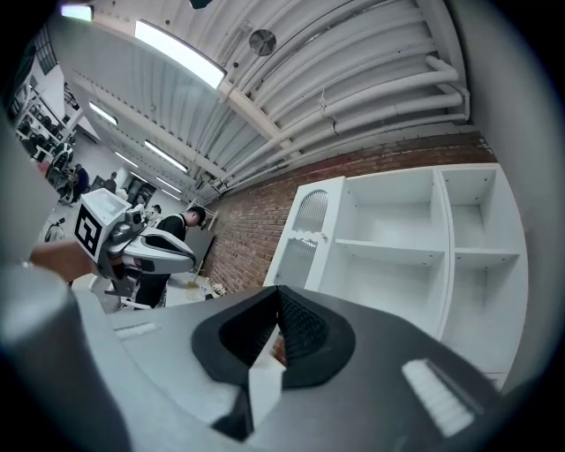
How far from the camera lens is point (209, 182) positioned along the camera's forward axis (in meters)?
3.212

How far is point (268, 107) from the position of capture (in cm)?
123.0

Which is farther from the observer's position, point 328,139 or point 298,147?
point 298,147

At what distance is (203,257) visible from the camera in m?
2.258

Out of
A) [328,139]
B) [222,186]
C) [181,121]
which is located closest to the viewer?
[328,139]

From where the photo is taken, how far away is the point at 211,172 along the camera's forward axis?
280.8 centimetres

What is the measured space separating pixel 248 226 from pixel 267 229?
438 mm

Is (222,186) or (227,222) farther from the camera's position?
(222,186)

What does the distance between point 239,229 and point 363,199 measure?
160.1cm

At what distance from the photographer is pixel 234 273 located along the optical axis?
1470 mm

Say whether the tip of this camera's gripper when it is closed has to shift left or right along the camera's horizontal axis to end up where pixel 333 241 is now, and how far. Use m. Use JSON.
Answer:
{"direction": "right", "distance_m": 0.213}

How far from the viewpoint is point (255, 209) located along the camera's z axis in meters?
1.786

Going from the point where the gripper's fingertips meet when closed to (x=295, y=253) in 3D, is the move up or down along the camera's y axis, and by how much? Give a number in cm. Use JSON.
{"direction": "down", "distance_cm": 9.2}

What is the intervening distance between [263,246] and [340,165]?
1.052 metres

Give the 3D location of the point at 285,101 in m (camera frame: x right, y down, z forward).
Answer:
(0.041, -1.269, 1.113)

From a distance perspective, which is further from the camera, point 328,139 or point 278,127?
point 278,127

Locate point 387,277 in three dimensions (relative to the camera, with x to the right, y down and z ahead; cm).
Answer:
(47.1, 24.2, 48.3)

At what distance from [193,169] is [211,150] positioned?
135.6 centimetres

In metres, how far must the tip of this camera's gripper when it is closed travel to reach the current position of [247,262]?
1.377

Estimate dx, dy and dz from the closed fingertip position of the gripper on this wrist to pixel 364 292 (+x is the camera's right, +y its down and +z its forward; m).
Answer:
(0.388, 0.268, 0.416)

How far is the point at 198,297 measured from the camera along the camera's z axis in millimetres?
1187

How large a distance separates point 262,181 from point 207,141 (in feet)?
4.428

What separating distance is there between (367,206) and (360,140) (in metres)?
0.674

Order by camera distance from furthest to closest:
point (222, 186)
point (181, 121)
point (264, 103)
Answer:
1. point (222, 186)
2. point (181, 121)
3. point (264, 103)

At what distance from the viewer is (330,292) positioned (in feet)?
1.703

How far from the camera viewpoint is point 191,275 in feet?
5.617

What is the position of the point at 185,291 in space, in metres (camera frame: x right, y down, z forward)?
(-1.031, 0.736, 1.168)
